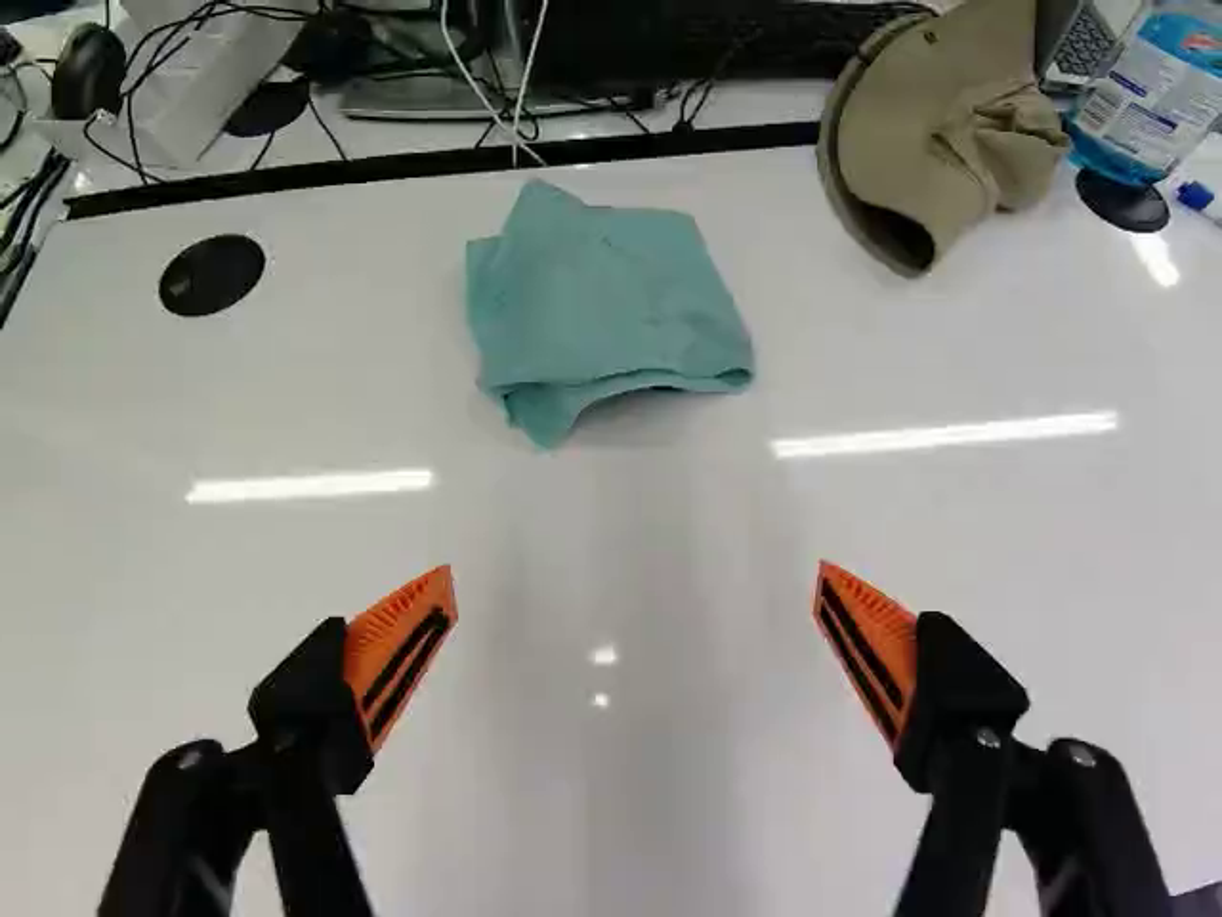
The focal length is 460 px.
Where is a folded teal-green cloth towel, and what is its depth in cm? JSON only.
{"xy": [598, 306], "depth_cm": 31.4}
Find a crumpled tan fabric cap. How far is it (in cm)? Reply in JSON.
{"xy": [925, 136], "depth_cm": 40.9}
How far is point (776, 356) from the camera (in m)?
0.350
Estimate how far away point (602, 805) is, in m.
0.243
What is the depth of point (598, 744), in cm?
25.4
